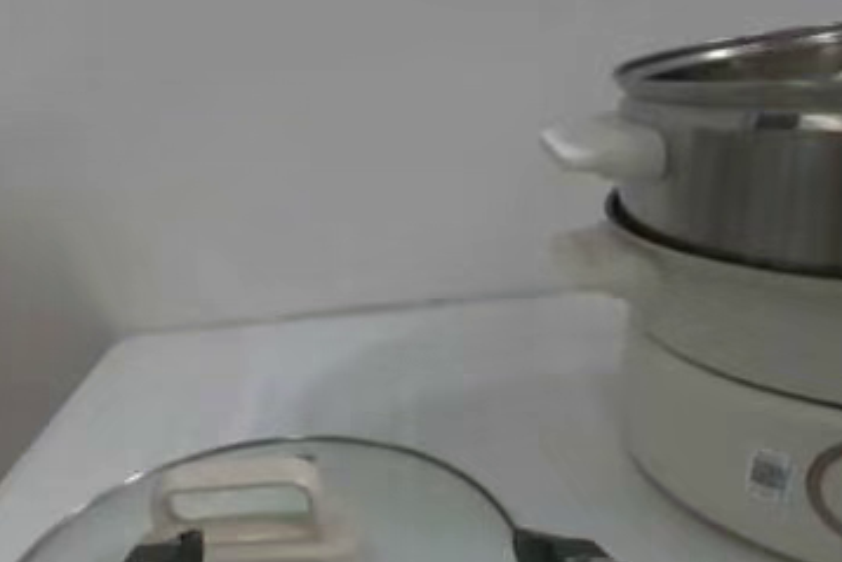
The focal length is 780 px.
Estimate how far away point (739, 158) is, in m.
0.309
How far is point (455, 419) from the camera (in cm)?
53.4
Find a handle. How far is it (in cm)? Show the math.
Pixel: (619, 149)
Endpoints: (544, 146), (664, 146)
Apparent size = 664 - 544 = 120 px
True size: about 5.7 cm
Distance from the camera = focal length * true size / apparent size = 780 * 5.7 / 120 = 37.0 cm
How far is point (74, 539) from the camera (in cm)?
46.6
